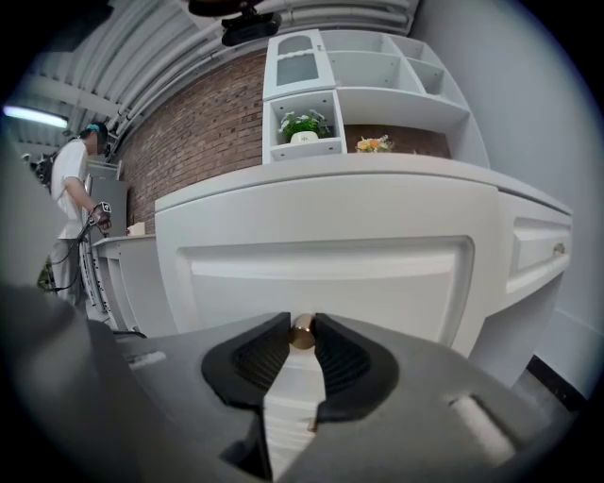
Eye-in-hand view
Can you see whether the spot at pixel (186, 140) or the spot at pixel (382, 206) is farther from the camera? -> The spot at pixel (186, 140).
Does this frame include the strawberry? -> No.
Give a pixel on any drawer, and its distance along the optical axis in mm. Not visible? Then just say not visible. -> (331, 274), 111 millimetres
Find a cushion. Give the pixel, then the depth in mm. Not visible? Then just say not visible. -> not visible
Kindly provide the distance between the spot at pixel (324, 283) and the spot at pixel (202, 285). -> Approx. 121 millimetres.
Which is closer to where the photo was taken from, the spot at pixel (243, 151) or the gold knob at (302, 333)? Not visible? Then just say not visible. -> The gold knob at (302, 333).
